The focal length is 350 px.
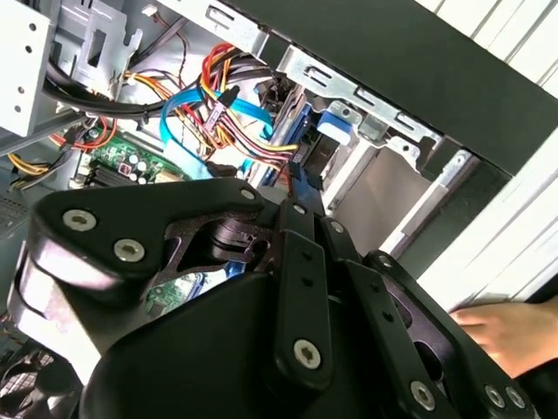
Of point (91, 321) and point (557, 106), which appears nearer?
point (91, 321)

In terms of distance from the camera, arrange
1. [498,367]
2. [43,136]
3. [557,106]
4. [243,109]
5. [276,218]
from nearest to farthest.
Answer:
1. [498,367]
2. [276,218]
3. [557,106]
4. [243,109]
5. [43,136]

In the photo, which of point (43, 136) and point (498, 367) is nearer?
point (498, 367)

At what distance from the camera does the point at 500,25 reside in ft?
0.96

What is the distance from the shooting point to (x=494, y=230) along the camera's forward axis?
0.38 meters

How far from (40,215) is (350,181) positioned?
0.31 meters

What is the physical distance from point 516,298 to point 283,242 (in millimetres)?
446

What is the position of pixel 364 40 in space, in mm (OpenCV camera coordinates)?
(36, -68, 140)

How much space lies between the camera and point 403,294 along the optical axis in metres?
0.11

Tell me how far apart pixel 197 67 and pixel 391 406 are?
307 millimetres

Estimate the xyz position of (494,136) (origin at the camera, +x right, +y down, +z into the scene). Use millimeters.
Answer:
(99, -32, 155)

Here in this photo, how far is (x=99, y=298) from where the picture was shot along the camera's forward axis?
66mm

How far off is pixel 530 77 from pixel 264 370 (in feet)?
1.21

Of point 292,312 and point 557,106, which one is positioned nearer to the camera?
point 292,312

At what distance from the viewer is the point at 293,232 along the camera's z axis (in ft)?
0.33

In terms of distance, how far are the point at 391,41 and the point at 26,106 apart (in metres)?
0.17

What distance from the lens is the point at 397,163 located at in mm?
267

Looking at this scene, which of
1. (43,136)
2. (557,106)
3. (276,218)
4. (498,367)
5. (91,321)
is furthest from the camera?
(43,136)

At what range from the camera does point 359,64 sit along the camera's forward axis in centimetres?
14.4

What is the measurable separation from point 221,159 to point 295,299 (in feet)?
0.92

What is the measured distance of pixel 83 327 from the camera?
63mm

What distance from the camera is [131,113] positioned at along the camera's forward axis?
26.7 centimetres

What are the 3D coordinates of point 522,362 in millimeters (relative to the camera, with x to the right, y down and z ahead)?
(286, 181, 399)
